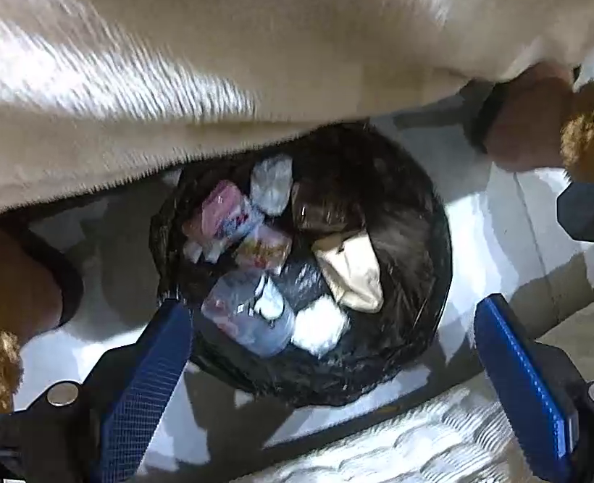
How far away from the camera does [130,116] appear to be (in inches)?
3.58

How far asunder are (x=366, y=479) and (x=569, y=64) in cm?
33.5

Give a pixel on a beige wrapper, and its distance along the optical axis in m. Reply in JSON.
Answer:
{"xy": [351, 272], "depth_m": 0.456}

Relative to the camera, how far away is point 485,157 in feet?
1.767

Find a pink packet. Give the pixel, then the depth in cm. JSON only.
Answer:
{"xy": [224, 214], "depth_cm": 42.6}

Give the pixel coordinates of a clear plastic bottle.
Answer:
(245,312)

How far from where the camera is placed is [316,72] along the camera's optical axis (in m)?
0.113

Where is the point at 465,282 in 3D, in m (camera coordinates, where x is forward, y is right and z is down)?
(0.532, 0.209, 0.054)

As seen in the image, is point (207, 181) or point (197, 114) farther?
point (207, 181)

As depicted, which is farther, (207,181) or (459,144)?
(459,144)

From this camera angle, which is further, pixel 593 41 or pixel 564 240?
pixel 564 240

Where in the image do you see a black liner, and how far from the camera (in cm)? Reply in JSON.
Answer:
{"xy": [391, 337], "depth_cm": 39.9}

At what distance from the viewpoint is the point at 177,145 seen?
5.06 inches

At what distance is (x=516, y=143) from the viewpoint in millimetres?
431

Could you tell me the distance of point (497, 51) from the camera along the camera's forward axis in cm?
15.4

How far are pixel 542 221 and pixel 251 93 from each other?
572 mm

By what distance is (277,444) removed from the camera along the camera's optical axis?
477 millimetres

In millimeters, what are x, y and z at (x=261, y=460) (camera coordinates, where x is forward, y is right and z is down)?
(473, -44, 254)

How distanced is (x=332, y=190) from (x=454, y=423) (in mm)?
254

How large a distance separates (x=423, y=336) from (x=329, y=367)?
92 millimetres

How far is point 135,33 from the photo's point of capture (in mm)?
71
